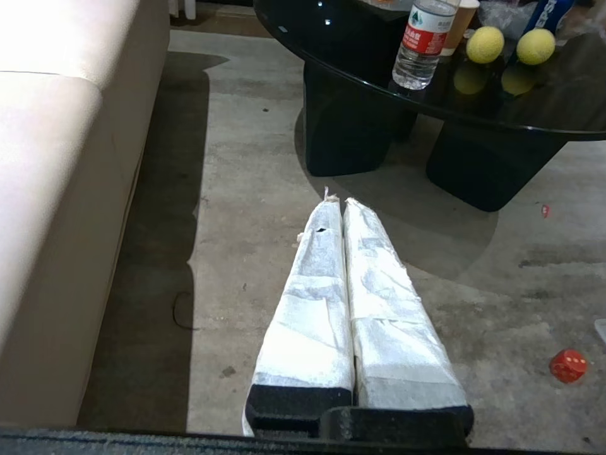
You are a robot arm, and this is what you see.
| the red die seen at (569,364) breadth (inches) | 2.6 |
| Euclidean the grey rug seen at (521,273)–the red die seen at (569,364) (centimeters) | 26.7 |
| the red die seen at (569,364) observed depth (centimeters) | 80.0 |
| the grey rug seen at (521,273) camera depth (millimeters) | 1014 |
